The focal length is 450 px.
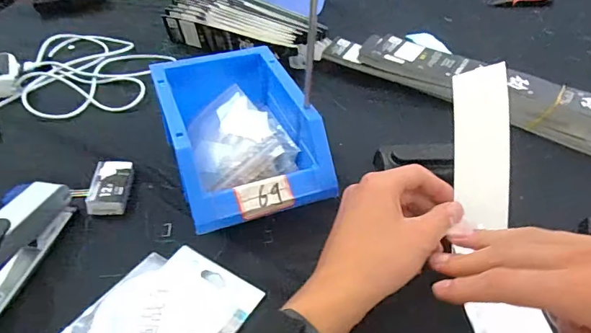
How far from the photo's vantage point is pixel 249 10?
2.064 feet

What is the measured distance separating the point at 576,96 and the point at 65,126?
1.811ft

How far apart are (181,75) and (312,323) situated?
0.276 metres

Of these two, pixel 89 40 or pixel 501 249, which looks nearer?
pixel 501 249

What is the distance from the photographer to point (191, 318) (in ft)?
1.018

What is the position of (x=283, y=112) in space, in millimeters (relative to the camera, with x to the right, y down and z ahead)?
(-12, -53, 439)

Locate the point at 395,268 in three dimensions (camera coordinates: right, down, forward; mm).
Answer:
(66, 68, 301)

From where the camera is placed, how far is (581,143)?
48.2 cm

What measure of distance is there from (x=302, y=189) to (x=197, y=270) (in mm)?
106

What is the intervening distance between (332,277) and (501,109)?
0.653ft

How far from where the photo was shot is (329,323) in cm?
27.4

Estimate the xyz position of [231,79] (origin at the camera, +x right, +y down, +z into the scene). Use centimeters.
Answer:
(-6.4, -8.7, 45.6)

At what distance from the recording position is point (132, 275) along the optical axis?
0.327 m

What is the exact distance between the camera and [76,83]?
0.529 metres

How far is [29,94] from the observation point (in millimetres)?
506

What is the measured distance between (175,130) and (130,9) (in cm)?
43.3

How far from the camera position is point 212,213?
1.173ft

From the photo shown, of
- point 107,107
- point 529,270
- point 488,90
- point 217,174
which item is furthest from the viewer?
point 107,107

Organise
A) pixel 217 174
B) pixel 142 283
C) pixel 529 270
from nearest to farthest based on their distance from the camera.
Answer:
pixel 529 270
pixel 142 283
pixel 217 174

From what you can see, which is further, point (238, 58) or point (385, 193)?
point (238, 58)

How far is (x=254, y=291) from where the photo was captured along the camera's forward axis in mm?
345

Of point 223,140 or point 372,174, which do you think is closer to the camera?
point 372,174

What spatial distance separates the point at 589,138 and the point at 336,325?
0.373 metres
